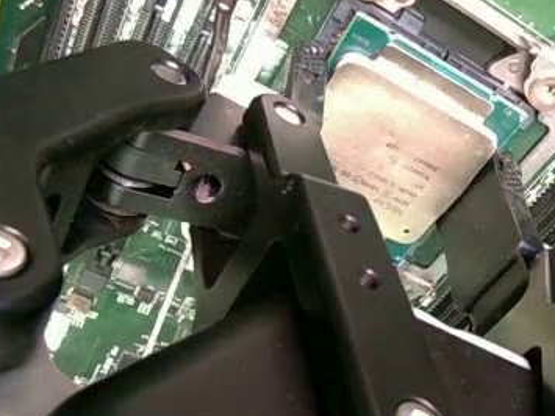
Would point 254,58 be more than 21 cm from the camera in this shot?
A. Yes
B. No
B
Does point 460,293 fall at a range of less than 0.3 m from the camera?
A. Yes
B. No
A
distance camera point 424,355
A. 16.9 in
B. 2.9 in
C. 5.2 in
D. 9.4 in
B
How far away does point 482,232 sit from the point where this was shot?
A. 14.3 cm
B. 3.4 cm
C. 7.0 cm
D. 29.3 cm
A
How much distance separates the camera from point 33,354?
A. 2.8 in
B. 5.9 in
A
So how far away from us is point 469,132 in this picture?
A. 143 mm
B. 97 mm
A
